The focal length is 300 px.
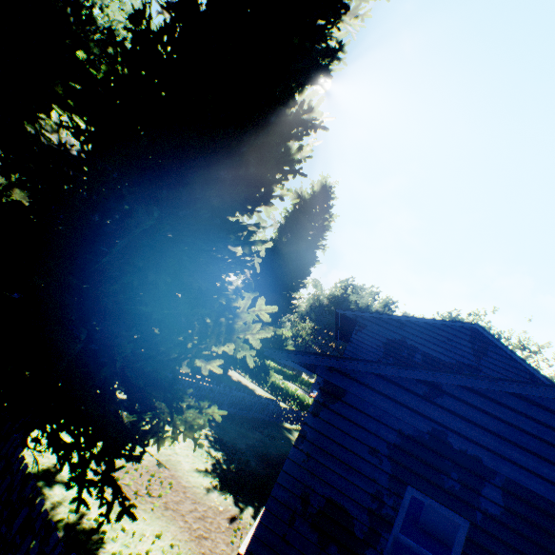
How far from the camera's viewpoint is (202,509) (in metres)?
8.21

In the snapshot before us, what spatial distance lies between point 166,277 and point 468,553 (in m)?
6.76

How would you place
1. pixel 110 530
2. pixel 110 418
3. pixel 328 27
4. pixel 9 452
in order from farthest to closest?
pixel 328 27 → pixel 110 530 → pixel 9 452 → pixel 110 418

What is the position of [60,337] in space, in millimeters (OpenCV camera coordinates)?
(-2680, 733, 3814)

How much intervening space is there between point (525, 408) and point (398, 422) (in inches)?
88.9

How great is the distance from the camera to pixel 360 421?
19.5ft

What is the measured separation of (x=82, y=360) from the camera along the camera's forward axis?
4553mm

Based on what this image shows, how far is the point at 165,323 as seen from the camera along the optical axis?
5.95m

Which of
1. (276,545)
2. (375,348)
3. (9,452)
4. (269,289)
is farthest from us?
(269,289)

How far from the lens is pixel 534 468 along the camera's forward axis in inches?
206

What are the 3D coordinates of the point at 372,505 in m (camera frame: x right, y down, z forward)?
(1.69, 4.04, 5.48)

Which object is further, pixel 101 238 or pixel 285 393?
pixel 285 393

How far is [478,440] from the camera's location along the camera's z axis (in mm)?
5512

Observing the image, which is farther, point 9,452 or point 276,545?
point 276,545

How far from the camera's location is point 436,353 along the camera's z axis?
15.2m

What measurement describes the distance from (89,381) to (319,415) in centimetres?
409

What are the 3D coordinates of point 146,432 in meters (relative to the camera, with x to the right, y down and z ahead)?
(-2.75, 3.24, 6.51)

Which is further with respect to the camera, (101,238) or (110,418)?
(101,238)

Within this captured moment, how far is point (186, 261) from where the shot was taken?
5.09m

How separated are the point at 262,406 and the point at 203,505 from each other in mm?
12895

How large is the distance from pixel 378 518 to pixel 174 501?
529cm

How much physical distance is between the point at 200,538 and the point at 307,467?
358cm

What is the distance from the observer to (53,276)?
18.3 feet
